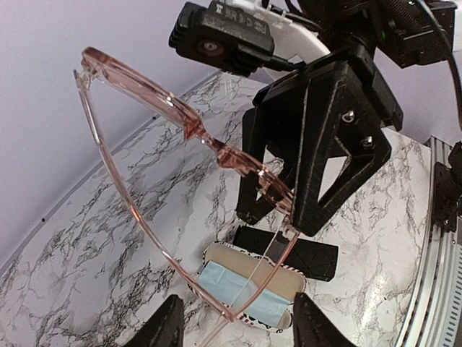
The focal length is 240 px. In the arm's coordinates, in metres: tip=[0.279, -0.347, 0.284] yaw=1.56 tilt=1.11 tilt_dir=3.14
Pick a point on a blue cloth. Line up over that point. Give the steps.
Blue cloth: pixel (224, 283)
Going straight down, the gripper lands at: (244, 334)
Error right in the picture ≈ -0.029 m
Error up in the picture ≈ 0.079 m
Picture right, in the arm's axes = (cos(yaw), sin(yaw)) = (cos(1.56), sin(1.56)) = (0.011, 1.000)
Picture up, in the arm's axes = (-sin(yaw), cos(yaw)) = (-1.000, 0.011)
Move = error right * picture right + error up * picture up = -0.029 * (0.011, 1.000) + 0.079 * (-1.000, 0.011) = (-0.079, -0.028) m
New position = tip + move = (0.279, -0.347) + (-0.079, -0.028) = (0.200, -0.375) m
Length of the move = sqrt((-0.079)^2 + (-0.028)^2) = 0.084 m
Lined up before moving (within 0.02 m)? 0.084 >= 0.02, so no
